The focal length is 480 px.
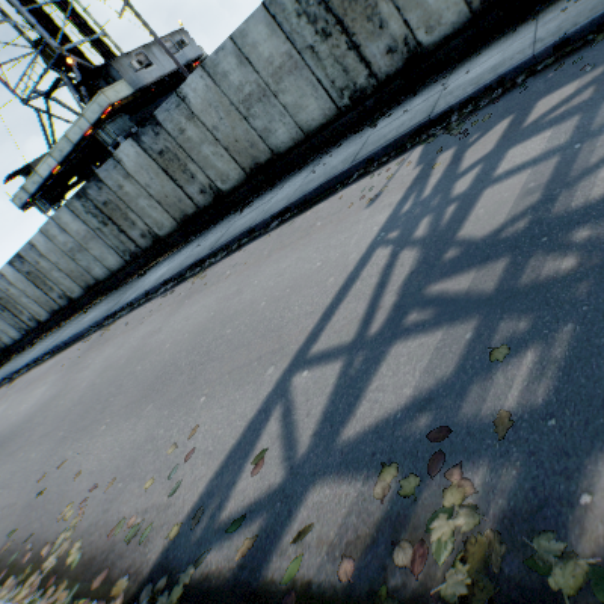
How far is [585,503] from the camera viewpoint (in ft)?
6.51

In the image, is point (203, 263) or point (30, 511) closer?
point (30, 511)

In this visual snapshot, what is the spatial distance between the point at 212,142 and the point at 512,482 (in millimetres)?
13118

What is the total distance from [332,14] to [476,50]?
320 centimetres

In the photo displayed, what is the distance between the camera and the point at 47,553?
5632mm

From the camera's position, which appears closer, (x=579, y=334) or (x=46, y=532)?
(x=579, y=334)

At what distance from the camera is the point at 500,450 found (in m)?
2.48

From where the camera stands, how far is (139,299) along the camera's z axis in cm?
1485

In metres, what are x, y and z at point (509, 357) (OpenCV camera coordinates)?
(1.31, 0.34, 2.90)

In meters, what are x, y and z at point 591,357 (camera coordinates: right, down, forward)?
(1.58, 0.30, 2.47)

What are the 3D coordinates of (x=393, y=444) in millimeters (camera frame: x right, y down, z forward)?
(600, 907, 3086)

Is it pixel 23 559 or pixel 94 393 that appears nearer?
pixel 23 559

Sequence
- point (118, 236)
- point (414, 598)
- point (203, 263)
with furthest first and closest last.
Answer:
point (118, 236), point (203, 263), point (414, 598)

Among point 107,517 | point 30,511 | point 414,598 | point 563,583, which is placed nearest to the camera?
point 563,583

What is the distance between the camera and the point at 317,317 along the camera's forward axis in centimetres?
537

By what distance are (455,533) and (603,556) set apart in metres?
0.69

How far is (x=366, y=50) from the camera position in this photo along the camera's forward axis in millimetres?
10351

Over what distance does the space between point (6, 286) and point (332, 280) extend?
22442 mm

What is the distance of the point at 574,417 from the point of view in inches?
90.5

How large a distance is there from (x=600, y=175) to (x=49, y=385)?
14.4 m

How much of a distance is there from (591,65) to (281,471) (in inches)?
227

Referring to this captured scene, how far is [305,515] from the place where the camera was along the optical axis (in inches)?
126

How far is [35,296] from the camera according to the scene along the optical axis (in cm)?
2347
